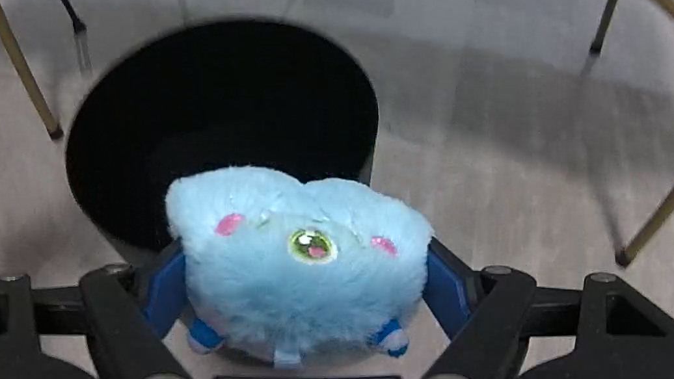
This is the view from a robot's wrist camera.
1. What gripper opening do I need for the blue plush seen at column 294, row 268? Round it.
about 6 cm
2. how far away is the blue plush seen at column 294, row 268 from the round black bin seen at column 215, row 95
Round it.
about 33 cm
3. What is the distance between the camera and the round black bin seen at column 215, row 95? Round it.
about 43 cm
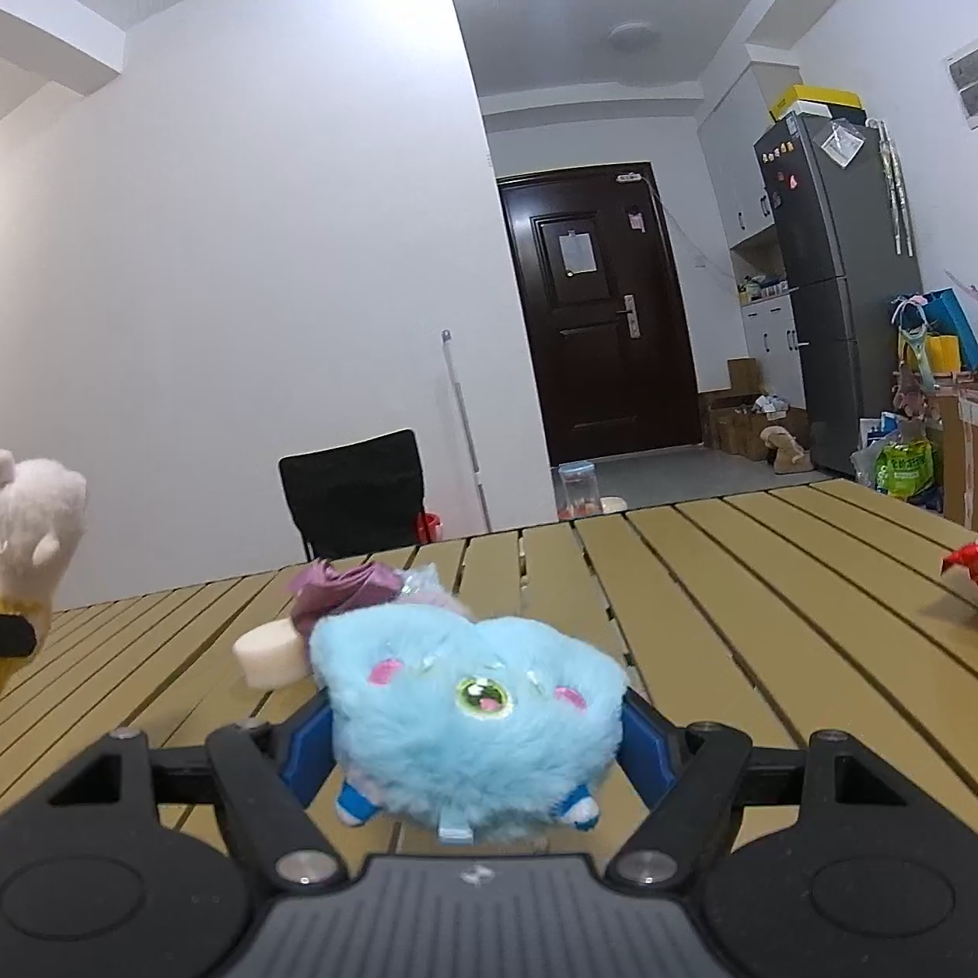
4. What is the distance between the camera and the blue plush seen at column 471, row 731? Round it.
about 11 cm
